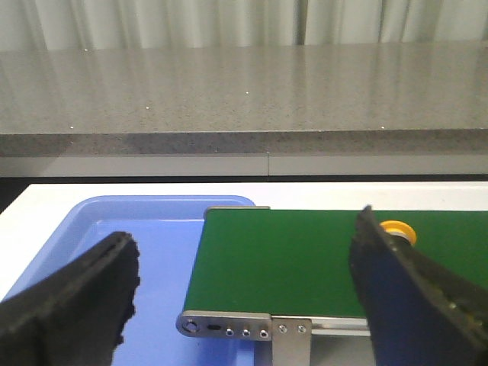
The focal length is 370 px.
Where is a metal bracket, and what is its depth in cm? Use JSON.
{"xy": [292, 332], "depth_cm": 33.0}
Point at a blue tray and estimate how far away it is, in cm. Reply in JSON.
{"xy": [165, 224], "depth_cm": 52.9}
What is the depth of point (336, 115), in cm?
62.7
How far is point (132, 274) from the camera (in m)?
0.110
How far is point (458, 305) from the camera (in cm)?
6.9
